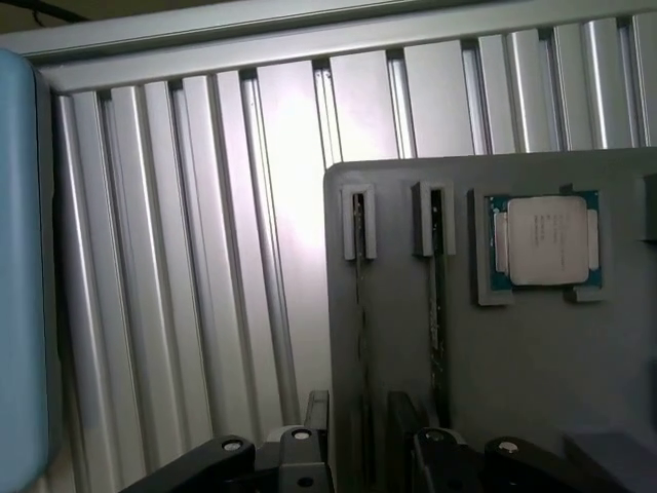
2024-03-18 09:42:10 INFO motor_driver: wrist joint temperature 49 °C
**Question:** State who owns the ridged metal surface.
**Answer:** Can't tell from the photo.

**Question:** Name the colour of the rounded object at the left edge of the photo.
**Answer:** The rounded object is light blue.

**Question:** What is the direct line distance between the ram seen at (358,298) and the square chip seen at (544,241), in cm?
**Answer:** 9.3

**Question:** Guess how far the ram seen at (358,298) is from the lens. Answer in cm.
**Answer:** 20.3

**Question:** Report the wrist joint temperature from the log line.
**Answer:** The wrist joint temperature is 49 °C.

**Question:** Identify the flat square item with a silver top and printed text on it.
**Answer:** It is a computer processor.

